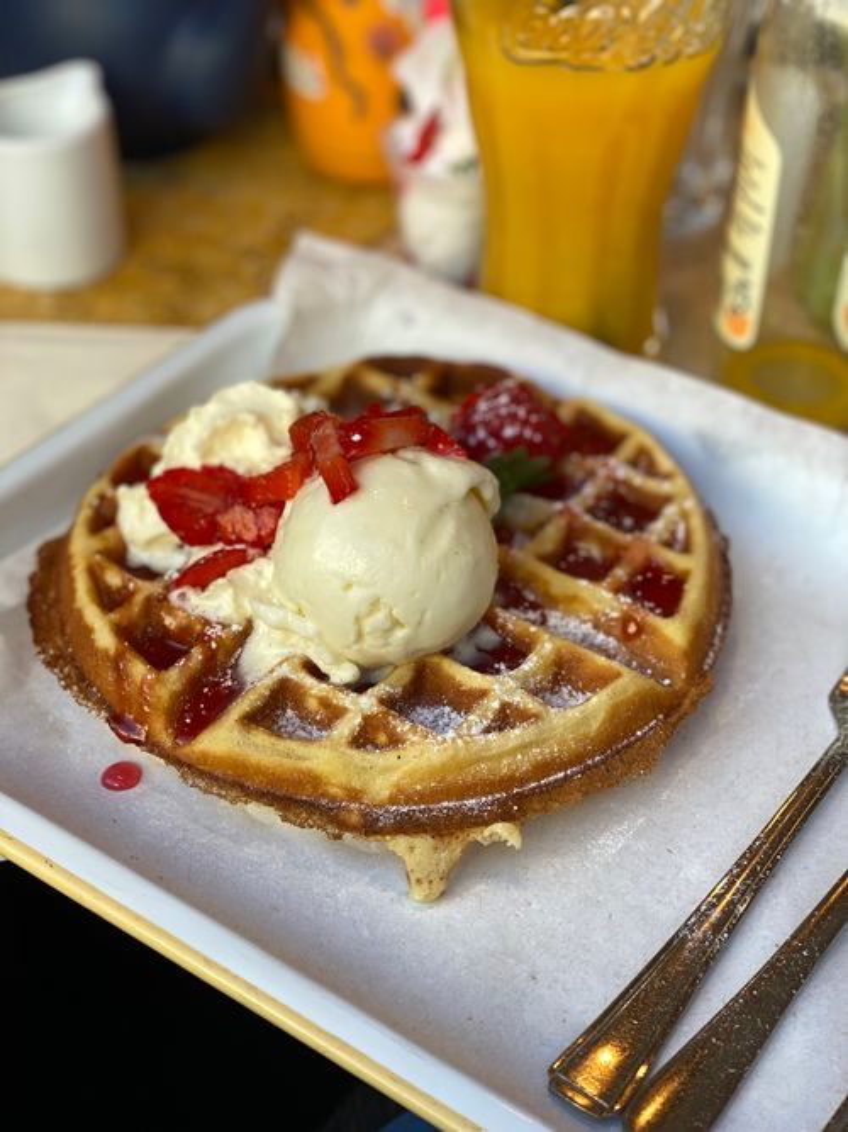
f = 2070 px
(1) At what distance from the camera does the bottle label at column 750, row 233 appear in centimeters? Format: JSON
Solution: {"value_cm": 65.4}
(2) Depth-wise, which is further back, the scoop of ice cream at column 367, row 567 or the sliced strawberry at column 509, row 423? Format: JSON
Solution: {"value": "sliced strawberry"}
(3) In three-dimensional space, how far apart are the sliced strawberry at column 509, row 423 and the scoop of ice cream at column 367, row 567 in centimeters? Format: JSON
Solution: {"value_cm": 9.6}
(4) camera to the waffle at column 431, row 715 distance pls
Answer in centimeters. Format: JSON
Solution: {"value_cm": 51.8}
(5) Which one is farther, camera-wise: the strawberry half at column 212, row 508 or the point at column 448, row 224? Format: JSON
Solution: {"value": "point at column 448, row 224"}
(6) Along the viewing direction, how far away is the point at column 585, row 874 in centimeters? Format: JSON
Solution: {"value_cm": 51.6}
